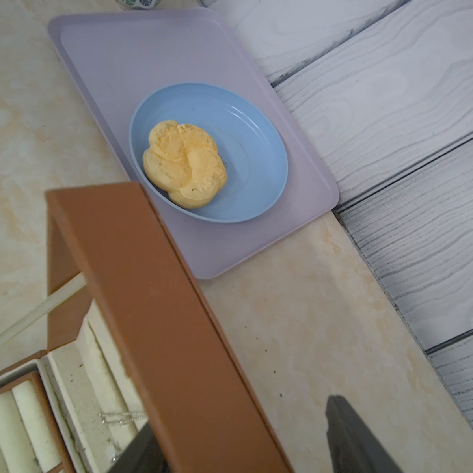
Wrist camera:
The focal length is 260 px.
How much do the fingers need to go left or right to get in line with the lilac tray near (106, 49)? Left by 0.197 m.
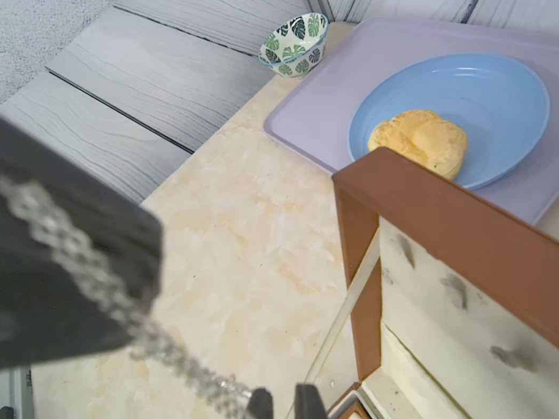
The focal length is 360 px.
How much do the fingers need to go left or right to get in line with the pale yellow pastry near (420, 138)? Right by 0.137 m.
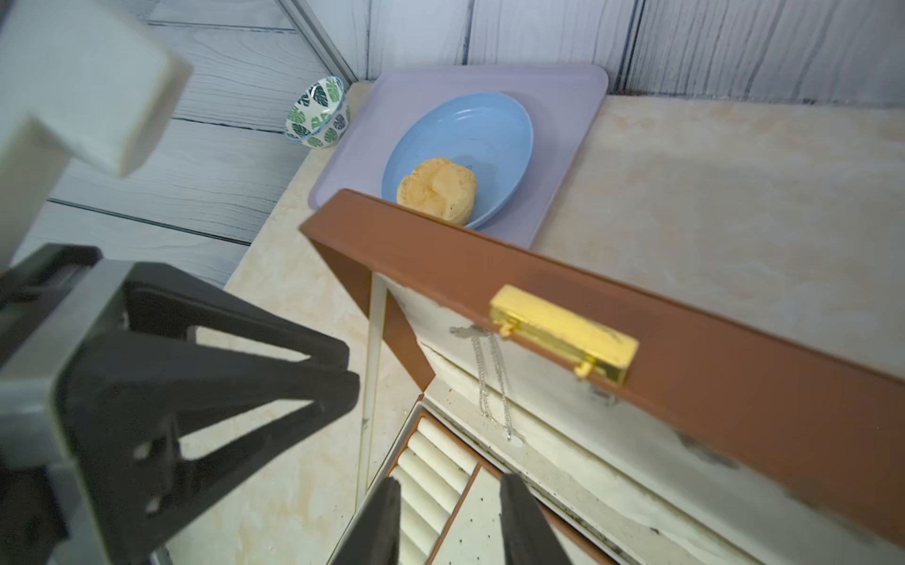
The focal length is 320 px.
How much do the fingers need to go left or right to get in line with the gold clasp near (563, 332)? Right by 0.025 m.
